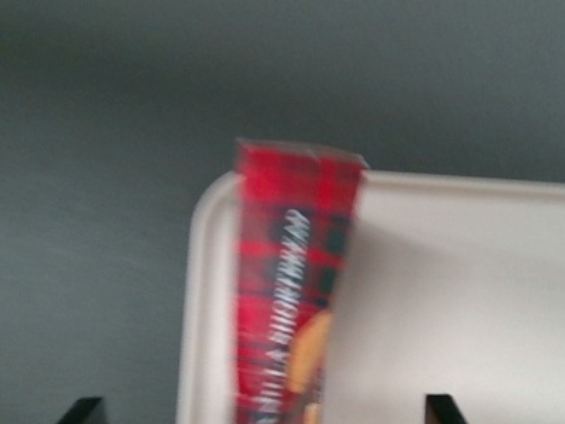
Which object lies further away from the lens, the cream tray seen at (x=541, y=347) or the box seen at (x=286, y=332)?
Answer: cream tray
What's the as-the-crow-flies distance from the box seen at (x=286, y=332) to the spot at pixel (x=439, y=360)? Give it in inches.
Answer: 4.2
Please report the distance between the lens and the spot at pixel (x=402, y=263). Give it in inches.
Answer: 10.8
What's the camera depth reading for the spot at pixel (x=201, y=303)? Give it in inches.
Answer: 10.4
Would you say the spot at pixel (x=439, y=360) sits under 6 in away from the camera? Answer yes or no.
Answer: no
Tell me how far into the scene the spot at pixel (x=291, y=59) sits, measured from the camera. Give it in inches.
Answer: 11.5
